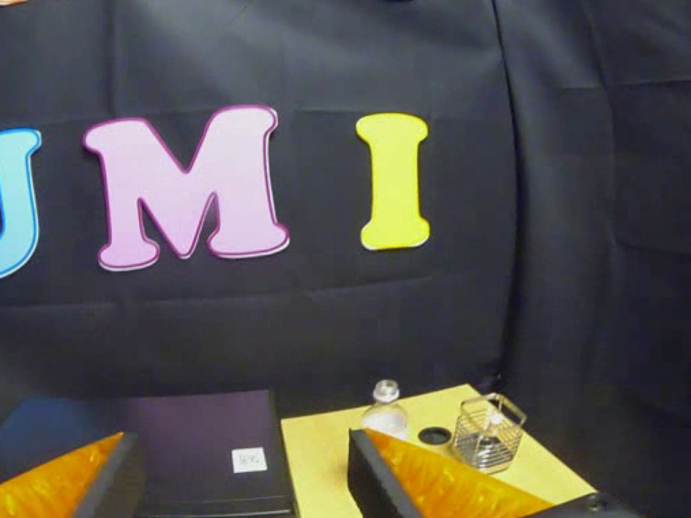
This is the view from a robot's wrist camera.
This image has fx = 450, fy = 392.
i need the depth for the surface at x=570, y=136 1.006 m.
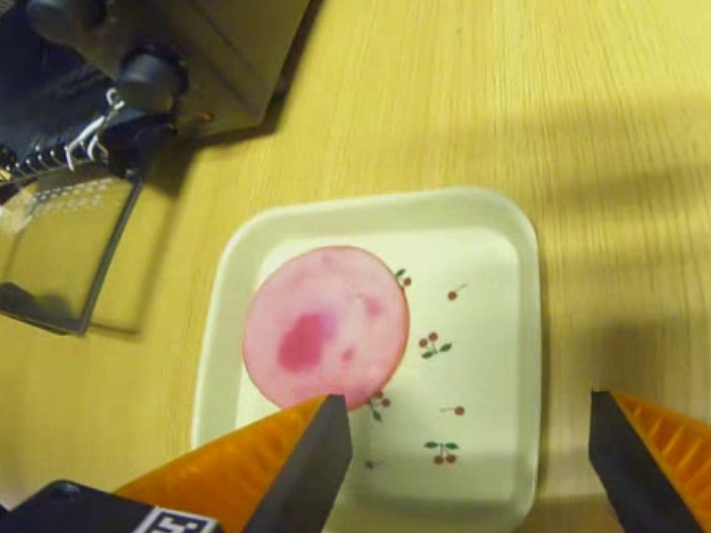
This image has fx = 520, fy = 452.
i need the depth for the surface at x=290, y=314 0.233 m.
